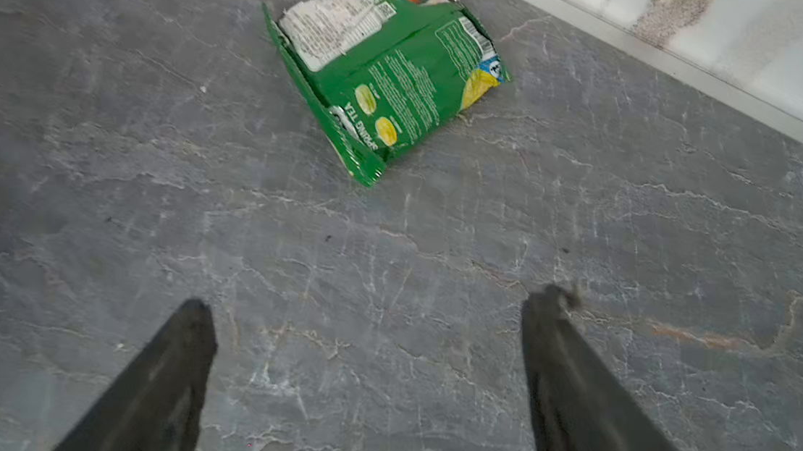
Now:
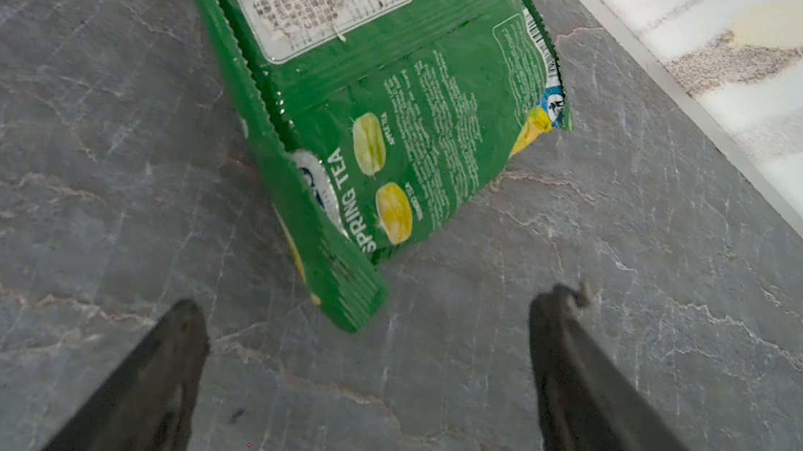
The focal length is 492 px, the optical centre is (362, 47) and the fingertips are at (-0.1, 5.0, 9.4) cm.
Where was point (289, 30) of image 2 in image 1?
[319, 55]
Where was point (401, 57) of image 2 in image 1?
[376, 56]
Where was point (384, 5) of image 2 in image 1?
[365, 34]
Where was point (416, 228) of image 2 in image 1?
[399, 137]
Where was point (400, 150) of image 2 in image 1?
[384, 100]
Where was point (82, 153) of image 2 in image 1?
[245, 132]
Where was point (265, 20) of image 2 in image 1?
[307, 54]
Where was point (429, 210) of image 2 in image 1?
[405, 128]
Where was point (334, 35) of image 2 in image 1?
[340, 53]
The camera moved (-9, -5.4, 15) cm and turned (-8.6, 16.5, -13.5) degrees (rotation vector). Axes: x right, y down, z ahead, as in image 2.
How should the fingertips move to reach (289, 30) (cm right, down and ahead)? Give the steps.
In image 1: (319, 55)
Lens distortion: small
Corrected for the turn = (319, 55) rotated by (8.6, -16.5, 13.5) degrees = (176, -50)
Disparity in x = 176 - 289 = -113 px
Pixels from centre = 176 - 362 = -186 px
Depth = (focal length · move right - pixels from centre · move ahead) / disparity = (492 · (-9) - (-186) · 15) / (-113) = (-4428 - (-2790)) / (-113) = -1638 / (-113) = 14.5 cm
Right of the camera = (x - centre x) · depth / focal length = (289 - 362) · 14.5 / 492 = -2.2 cm
Down from the camera = (y - centre y) · depth / focal length = (30 - 47) · 14.5 / 492 = -0.5 cm
Offset = (right, down, depth) - fingertips = (-2.2, -0.5, 14.5) - (-0.1, 5.0, 9.4) = (-2.1, -5.5, 5.1) cm
Between the fingers? no
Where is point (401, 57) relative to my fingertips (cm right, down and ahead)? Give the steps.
In image 1: (376, 56)
Lens distortion: small
Corrected for the turn = (376, 56) rotated by (8.6, -16.5, 13.5) degrees = (238, -33)
Disparity in x = 238 - 401 = -163 px
Pixels from centre = 238 - 362 = -124 px
Depth = (focal length · move right - pixels from centre · move ahead) / disparity = (492 · (-9) - (-124) · 15) / (-163) = (-4428 - (-1860)) / (-163) = -2568 / (-163) = 15.8 cm
Right of the camera = (x - centre x) · depth / focal length = (401 - 362) · 15.8 / 492 = 1.3 cm
Down from the camera = (y - centre y) · depth / focal length = (57 - 47) · 15.8 / 492 = 0.3 cm
Offset = (right, down, depth) - fingertips = (1.3, 0.3, 15.8) - (-0.1, 5.0, 9.4) = (1.4, -4.7, 6.4) cm
Between the fingers? no
